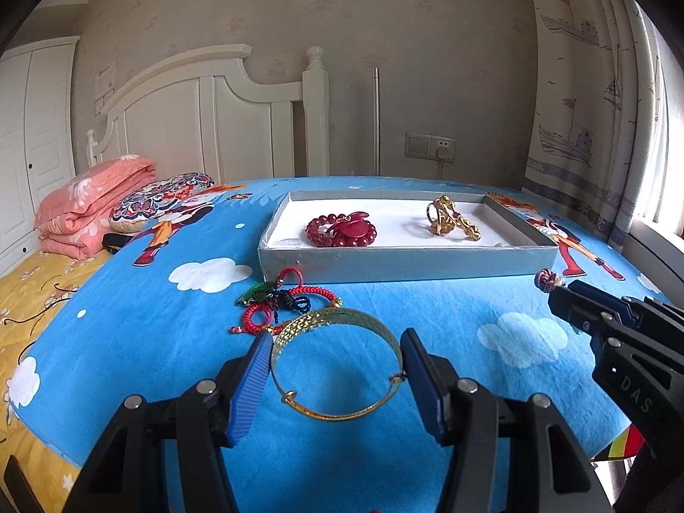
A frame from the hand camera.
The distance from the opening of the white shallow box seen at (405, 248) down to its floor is 3.0 centimetres.
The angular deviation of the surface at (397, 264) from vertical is 5 degrees.
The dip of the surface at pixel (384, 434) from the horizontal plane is 0 degrees.
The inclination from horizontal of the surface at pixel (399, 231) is 1 degree.
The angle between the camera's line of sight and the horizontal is 29 degrees.
